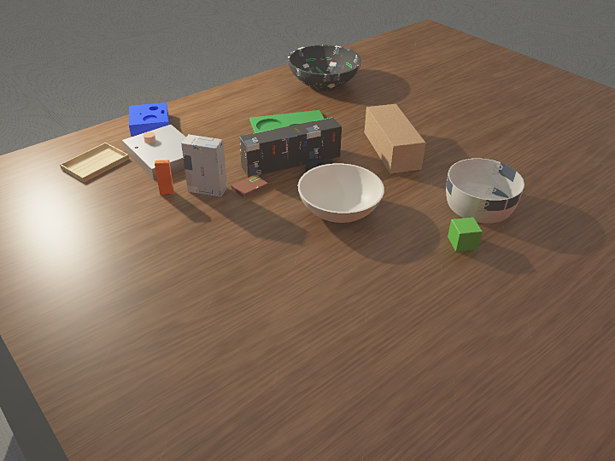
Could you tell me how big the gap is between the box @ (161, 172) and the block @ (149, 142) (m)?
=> Roughly 0.040 metres.
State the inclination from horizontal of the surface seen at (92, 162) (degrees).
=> Roughly 0°.
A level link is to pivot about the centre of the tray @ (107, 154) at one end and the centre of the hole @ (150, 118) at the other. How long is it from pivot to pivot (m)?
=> Roughly 0.144 metres.
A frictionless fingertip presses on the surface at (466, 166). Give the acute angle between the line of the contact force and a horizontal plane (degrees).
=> Roughly 2°.
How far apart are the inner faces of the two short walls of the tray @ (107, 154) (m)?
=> Roughly 0.094 metres.
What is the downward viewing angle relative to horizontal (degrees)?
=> Roughly 39°.
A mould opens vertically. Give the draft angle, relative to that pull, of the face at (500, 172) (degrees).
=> Roughly 3°.
